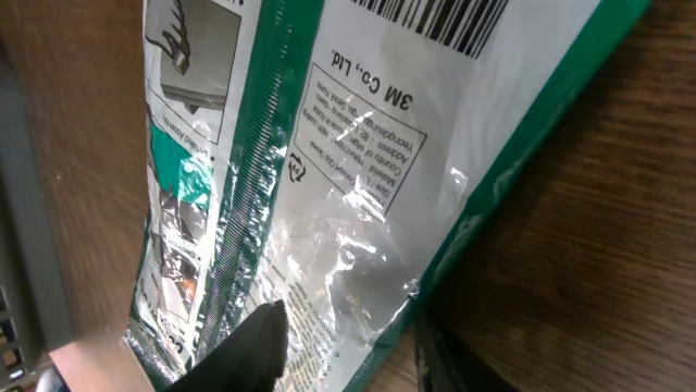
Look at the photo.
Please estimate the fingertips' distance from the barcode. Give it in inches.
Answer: 3.0 inches
